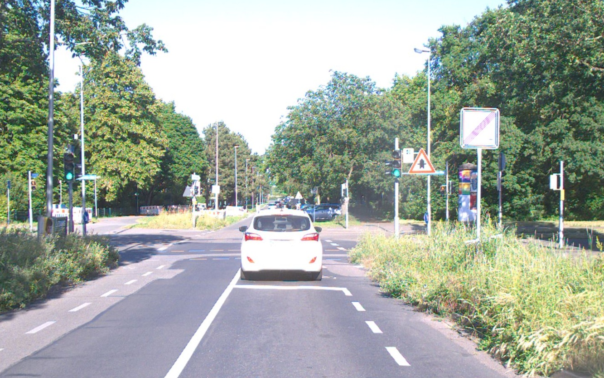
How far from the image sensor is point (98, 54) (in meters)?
20.4

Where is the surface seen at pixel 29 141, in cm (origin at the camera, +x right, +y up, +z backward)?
(-2325, 386, -6202)

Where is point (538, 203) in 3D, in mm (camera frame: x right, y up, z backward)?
(18596, -1078, -57982)

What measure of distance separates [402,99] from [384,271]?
53.1 meters

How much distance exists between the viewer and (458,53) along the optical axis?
6259cm

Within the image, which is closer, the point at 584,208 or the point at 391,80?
the point at 584,208

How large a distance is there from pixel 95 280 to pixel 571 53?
18.7 m

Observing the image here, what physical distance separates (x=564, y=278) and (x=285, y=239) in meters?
6.47

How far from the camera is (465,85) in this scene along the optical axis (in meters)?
67.1

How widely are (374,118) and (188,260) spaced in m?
37.7

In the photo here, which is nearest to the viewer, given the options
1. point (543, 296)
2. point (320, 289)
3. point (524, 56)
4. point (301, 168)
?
point (543, 296)

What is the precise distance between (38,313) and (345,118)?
1939 inches

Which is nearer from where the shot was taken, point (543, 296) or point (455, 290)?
point (543, 296)

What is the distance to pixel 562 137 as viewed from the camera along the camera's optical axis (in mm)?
61000

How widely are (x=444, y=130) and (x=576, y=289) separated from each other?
61739 mm

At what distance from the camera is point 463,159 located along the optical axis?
6118cm

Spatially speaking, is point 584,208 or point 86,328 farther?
point 584,208

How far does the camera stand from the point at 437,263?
13.6 m

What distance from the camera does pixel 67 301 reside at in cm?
1255

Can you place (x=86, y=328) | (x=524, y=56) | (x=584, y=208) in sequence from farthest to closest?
(x=584, y=208)
(x=524, y=56)
(x=86, y=328)

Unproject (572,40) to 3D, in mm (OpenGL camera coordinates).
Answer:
(9445, 4942, -25937)

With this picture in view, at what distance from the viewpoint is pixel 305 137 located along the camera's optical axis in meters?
56.6

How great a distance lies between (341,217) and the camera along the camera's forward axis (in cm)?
5904
